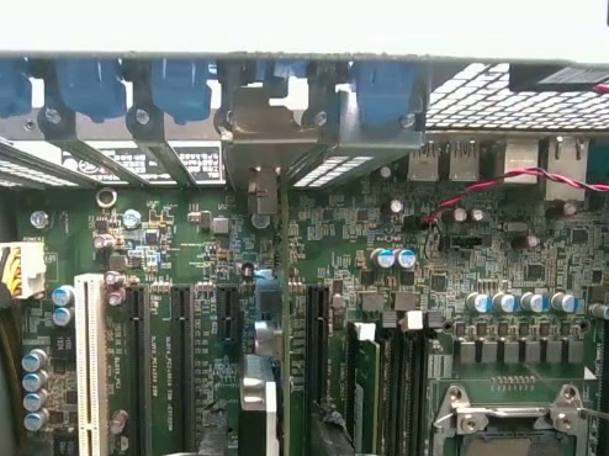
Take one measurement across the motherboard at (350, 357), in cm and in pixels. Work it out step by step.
Real size ≈ 27.1 cm
Opposite edges: (26, 388), (603, 333)
Size in pixels = √((603 - 26)² + (388 - 333)²) = 580 px
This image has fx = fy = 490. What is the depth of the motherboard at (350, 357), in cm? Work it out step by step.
Distance from the camera = focal length × real size / size in pixels = 490 × 27.1 / 580 = 22.9 cm
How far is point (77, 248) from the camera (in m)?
0.220
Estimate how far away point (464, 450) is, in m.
0.230
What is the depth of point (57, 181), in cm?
19.4
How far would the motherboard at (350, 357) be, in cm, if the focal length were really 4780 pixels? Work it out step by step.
Distance from the camera = focal length × real size / size in pixels = 4780 × 27.1 / 580 = 223.3 cm
